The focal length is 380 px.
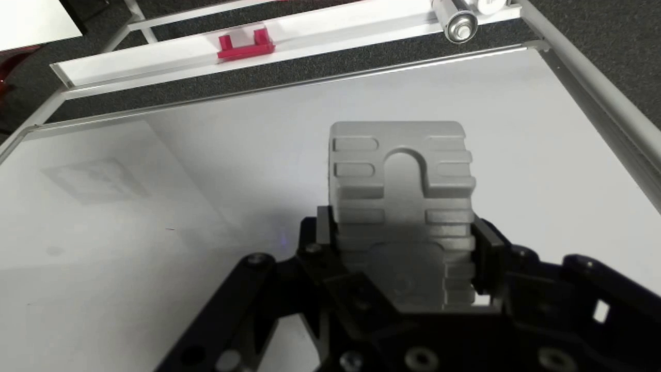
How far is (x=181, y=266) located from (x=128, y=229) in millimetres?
139

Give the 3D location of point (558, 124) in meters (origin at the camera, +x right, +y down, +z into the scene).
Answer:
(0.346, -0.094, 0.572)

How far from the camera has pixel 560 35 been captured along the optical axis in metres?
0.755

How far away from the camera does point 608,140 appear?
1.747ft

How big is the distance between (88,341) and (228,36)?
2.508ft

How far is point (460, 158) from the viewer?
0.151m

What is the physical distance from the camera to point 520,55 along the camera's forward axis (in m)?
0.710

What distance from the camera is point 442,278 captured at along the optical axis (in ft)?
0.482

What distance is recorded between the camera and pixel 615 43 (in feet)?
5.678

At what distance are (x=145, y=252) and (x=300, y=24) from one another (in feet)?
2.226

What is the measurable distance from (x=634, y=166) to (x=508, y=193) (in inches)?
6.44

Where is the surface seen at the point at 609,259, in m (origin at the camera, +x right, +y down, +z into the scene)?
(0.304, 0.080, 0.411)

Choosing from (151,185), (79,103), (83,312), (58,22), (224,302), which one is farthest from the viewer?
(79,103)

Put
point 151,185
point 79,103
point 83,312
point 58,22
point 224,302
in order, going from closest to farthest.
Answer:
point 224,302
point 83,312
point 151,185
point 58,22
point 79,103

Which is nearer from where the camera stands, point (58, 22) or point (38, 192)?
point (38, 192)

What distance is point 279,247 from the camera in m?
0.513

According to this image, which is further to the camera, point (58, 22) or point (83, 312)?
point (58, 22)

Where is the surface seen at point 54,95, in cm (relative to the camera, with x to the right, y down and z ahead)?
(-80.4, -26.5, 110.2)

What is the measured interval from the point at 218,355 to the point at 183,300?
1.469ft

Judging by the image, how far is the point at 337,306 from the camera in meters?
0.095

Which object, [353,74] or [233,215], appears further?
[353,74]

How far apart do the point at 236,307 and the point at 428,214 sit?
8.2 cm

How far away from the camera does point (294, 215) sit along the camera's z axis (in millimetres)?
546
